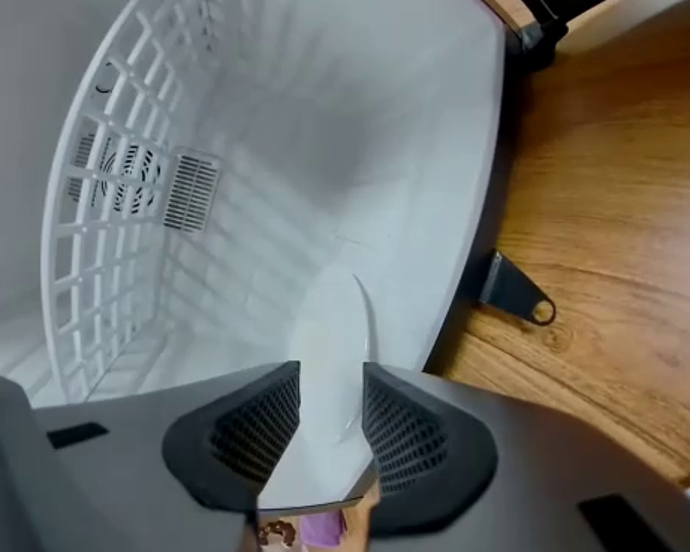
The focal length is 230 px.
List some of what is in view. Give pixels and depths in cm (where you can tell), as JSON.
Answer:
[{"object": "wire shelf", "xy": [133, 165]}, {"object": "hinge bracket", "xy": [517, 290], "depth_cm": 10.9}]

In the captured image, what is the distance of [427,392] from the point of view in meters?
0.080

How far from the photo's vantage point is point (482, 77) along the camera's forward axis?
98 millimetres

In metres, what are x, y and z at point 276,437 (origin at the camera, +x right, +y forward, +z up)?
(-0.030, 0.089, -0.074)

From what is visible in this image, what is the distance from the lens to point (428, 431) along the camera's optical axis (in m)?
0.068

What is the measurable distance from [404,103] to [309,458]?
1.064 ft

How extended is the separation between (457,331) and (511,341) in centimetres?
3.6

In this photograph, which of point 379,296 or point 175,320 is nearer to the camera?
point 379,296

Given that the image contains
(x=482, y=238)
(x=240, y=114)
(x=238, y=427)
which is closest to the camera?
(x=238, y=427)

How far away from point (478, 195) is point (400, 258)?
0.200 feet

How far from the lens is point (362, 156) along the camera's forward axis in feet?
0.777

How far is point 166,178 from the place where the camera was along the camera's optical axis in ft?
0.637

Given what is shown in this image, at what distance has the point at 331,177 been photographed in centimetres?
27.4

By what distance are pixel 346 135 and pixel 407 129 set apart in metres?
0.130

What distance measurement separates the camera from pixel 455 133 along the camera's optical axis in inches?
4.58

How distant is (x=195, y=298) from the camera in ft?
0.837

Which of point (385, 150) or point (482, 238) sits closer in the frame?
point (482, 238)

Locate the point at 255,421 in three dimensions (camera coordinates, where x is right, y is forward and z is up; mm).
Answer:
(-32, 74, -55)
